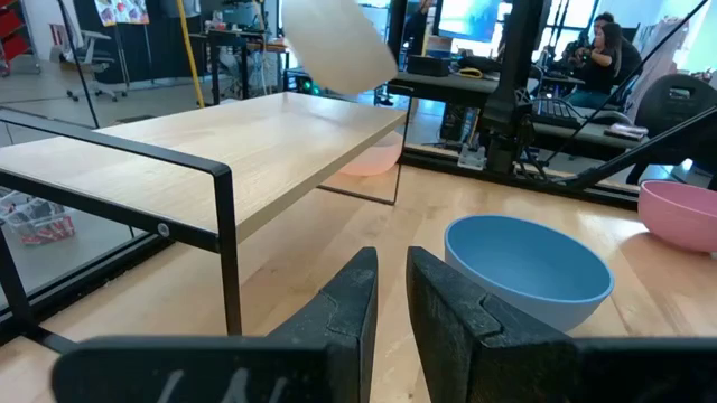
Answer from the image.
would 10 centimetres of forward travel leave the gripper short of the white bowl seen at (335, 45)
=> yes
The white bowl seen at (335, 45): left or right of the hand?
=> Pretty sure it's left.
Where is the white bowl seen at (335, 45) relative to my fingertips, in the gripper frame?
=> Shift 3.8 centimetres left, 8.4 centimetres up and 31.0 centimetres forward.
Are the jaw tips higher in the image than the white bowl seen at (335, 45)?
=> No.
